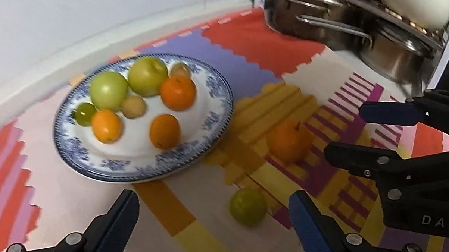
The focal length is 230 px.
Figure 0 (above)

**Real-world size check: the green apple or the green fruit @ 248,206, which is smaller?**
The green fruit

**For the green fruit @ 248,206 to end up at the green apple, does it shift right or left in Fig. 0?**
Left

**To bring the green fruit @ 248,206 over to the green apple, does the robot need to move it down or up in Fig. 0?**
Up

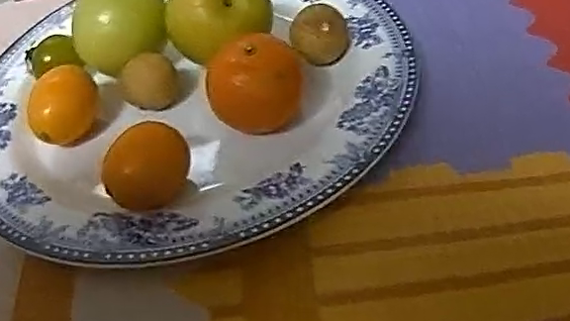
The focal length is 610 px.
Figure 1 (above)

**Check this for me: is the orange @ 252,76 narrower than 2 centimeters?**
No

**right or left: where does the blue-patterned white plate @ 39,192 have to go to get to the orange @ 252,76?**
Right

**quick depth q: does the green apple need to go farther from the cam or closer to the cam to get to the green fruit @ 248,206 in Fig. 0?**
Closer

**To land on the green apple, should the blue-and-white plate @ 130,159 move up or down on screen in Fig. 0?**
Up

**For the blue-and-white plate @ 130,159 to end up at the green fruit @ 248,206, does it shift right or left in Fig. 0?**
Right

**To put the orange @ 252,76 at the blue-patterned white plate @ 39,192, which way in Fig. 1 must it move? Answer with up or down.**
Down

